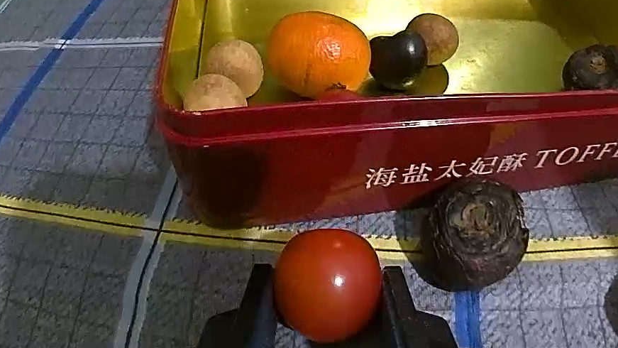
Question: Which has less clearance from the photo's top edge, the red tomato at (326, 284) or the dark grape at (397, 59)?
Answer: The dark grape.

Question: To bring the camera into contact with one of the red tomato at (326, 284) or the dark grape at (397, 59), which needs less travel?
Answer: The red tomato.

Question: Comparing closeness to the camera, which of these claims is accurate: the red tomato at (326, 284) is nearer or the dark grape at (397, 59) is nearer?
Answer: The red tomato is nearer.

